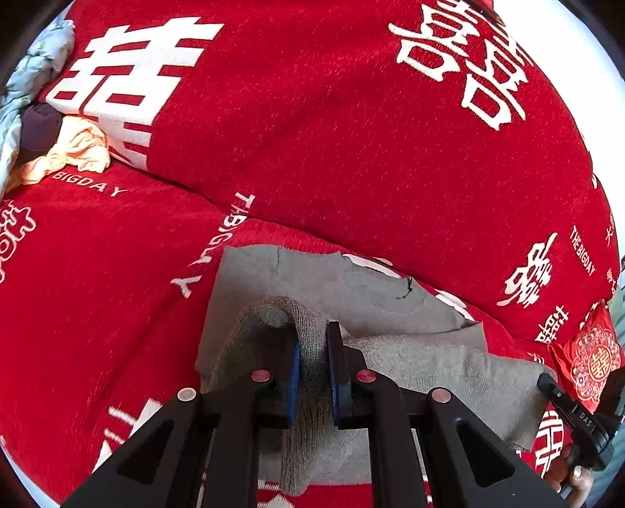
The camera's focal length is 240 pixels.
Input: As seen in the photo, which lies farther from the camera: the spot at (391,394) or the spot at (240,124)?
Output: the spot at (240,124)
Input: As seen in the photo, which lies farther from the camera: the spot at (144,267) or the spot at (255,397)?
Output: the spot at (144,267)
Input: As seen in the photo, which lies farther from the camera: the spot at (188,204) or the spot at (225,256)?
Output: the spot at (188,204)
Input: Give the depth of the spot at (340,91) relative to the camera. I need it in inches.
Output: about 9 inches
